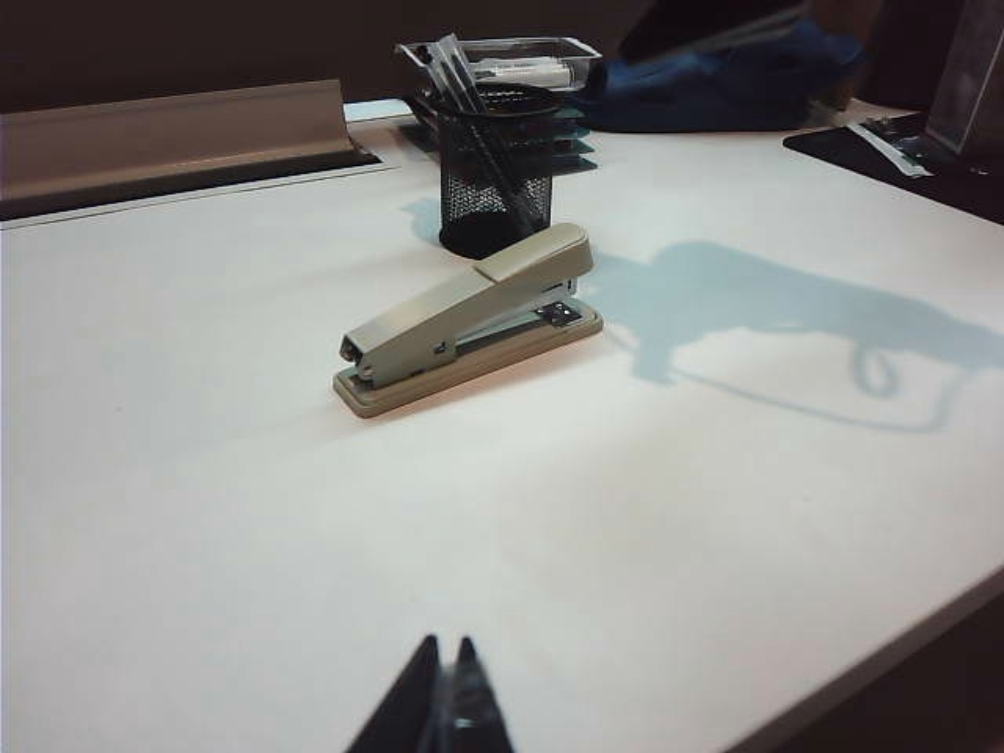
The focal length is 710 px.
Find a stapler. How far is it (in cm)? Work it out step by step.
Location: (510, 309)
Edge pixels: (448, 280), (484, 374)
Apparent size = √((484 − 448)² + (374 − 280)²) = 101 px
True size ≈ 5.3 cm
Distance from the camera = focal length × true size ÷ apparent size = 710 × 5.3 ÷ 101 = 37.3 cm
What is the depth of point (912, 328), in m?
0.431
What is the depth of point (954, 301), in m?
0.458
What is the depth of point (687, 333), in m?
0.423
